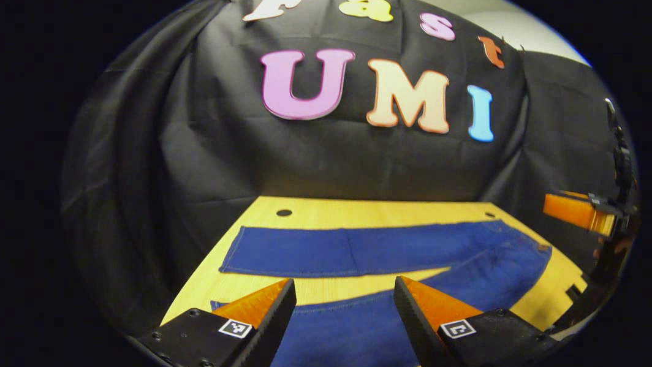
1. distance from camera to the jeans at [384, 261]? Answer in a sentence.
The jeans at [384, 261] appears at a camera distance of 0.395 meters.
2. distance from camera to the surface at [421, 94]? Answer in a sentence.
The surface at [421, 94] appears at a camera distance of 0.576 meters.
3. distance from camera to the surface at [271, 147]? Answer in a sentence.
The surface at [271, 147] appears at a camera distance of 0.658 meters.
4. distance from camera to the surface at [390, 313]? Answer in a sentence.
The surface at [390, 313] appears at a camera distance of 0.235 meters.
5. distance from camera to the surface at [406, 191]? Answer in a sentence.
The surface at [406, 191] appears at a camera distance of 0.729 meters.
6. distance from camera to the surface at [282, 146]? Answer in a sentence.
The surface at [282, 146] appears at a camera distance of 0.658 meters.
